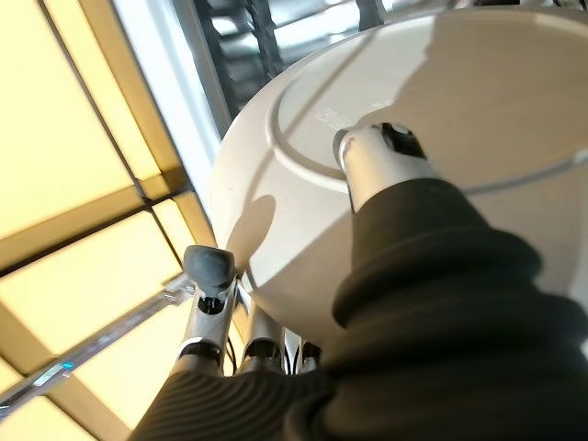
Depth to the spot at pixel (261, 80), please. 13.1 in
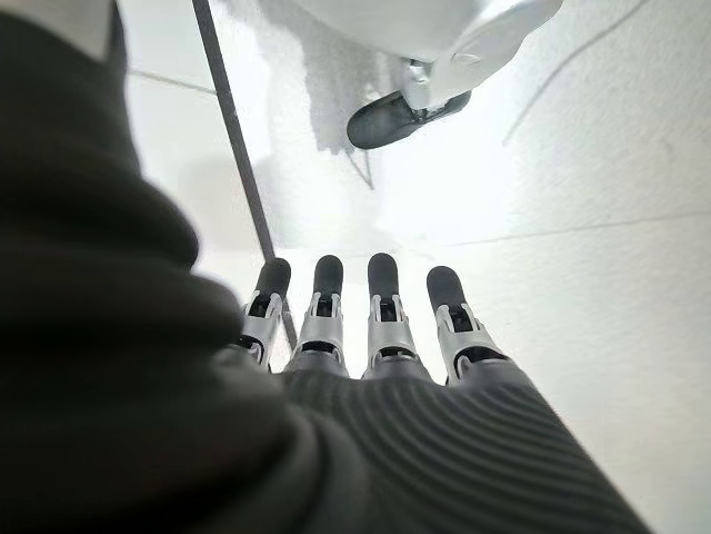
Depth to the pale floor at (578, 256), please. 20.3 in
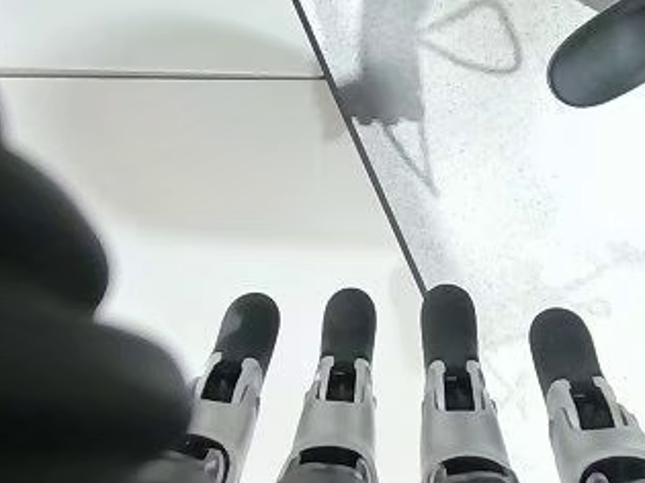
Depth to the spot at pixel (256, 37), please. 16.8 in
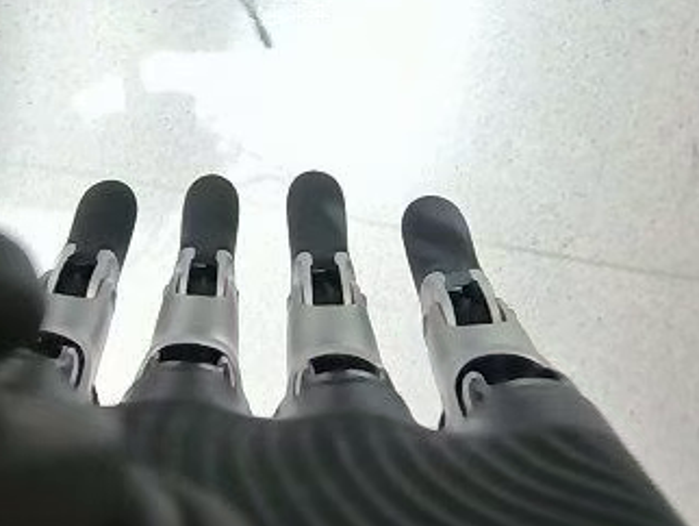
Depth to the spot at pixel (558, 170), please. 22.9 in
